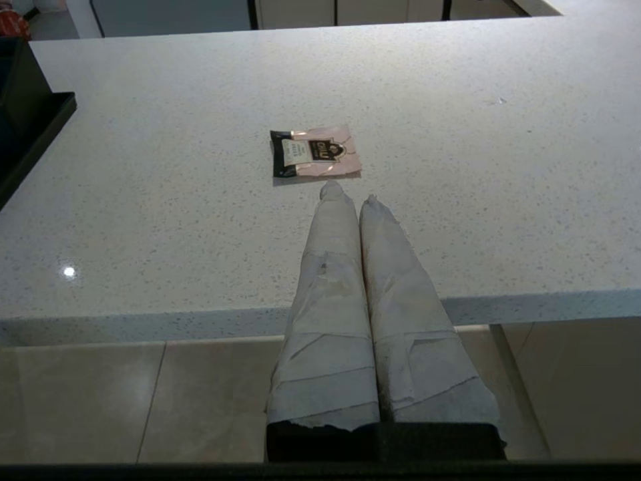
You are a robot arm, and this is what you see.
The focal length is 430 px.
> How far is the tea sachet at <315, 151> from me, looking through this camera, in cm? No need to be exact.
The camera is 46 centimetres from the tea sachet at <315, 151>.
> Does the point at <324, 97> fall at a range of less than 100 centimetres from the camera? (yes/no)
yes
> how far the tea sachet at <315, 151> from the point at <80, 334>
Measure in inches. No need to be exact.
roughly 11 inches
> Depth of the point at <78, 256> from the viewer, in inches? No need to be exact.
Approximately 15 inches.
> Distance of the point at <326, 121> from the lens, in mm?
512 millimetres or so.
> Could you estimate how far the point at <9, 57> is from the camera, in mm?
Depth: 483 millimetres.
